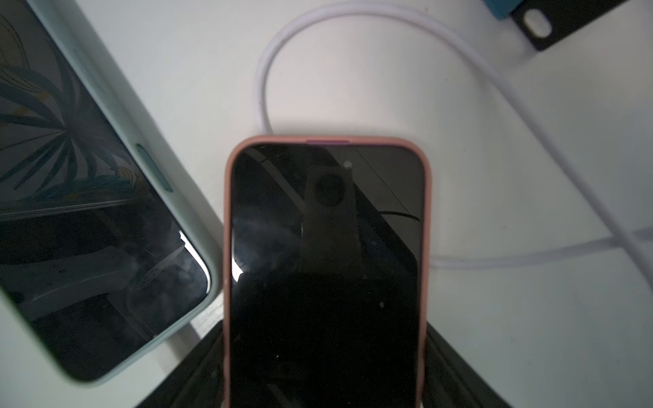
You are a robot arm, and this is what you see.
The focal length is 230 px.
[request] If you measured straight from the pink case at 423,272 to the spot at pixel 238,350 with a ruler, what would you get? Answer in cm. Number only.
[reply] 7.2
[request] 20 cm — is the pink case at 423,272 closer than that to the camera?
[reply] Yes
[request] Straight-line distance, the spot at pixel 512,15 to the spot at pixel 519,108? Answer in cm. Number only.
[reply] 3.5
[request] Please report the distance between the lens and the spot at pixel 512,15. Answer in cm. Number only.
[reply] 9.4
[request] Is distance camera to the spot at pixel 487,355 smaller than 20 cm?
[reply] Yes
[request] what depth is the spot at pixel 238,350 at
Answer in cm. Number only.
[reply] 8.4
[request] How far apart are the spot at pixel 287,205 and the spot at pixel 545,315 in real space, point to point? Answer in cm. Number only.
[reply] 11.9
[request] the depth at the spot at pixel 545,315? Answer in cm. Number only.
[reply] 9.9
